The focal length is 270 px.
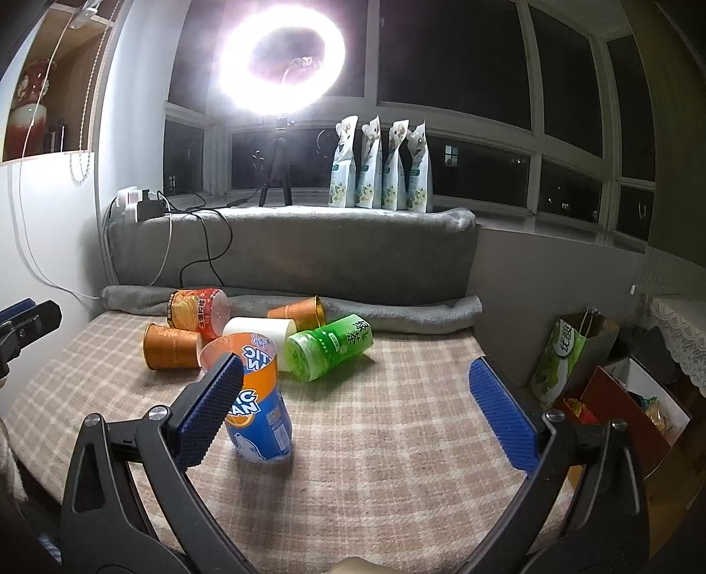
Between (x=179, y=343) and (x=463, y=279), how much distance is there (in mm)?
500

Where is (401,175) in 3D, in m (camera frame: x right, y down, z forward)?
(0.110, -0.245, 0.606)

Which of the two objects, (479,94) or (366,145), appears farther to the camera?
(479,94)

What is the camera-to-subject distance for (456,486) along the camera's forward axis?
19.2cm

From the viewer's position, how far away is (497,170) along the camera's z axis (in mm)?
1161

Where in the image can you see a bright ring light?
[283, 60]

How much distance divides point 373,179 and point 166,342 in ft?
1.739

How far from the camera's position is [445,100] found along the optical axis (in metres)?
1.034

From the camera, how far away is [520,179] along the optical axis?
3.833 ft

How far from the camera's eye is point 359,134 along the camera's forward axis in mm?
591

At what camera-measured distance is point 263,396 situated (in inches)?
7.55

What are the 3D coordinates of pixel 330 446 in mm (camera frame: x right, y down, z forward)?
(-26, 176, 247)

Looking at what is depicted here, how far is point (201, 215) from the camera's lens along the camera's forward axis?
0.458 m

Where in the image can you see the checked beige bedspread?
(397,442)

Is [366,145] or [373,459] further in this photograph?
[366,145]

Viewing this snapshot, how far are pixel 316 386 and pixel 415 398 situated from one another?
0.131 meters

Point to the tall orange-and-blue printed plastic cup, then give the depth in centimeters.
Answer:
[258,404], 19.0 centimeters

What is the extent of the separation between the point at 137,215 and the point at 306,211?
390mm

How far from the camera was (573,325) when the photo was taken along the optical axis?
20.96 inches

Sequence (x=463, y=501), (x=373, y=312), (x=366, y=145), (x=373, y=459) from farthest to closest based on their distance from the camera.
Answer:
(x=366, y=145), (x=373, y=312), (x=373, y=459), (x=463, y=501)
